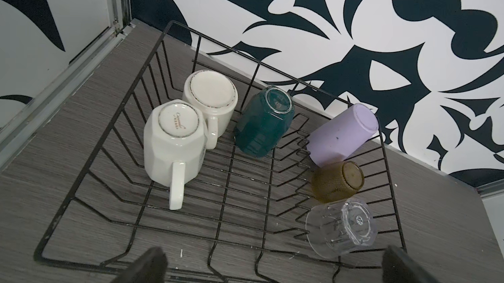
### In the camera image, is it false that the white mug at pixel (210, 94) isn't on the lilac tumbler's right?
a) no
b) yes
a

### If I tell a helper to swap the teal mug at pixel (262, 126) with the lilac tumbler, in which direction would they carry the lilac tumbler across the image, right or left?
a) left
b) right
a

